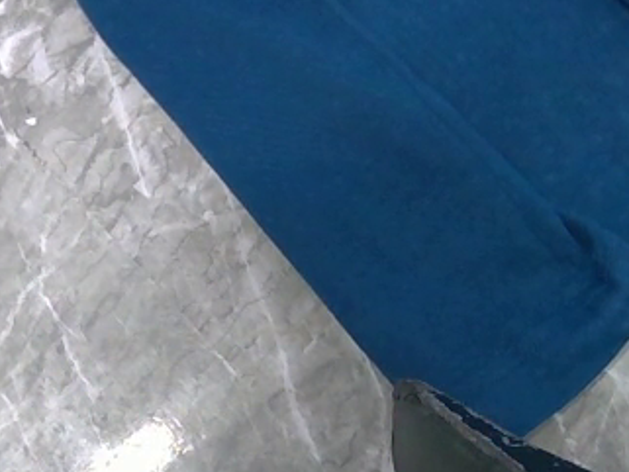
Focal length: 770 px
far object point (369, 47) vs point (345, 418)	point (369, 47)
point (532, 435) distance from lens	10.2 inches
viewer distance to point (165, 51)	11.9 inches
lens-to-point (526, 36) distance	12.1 inches
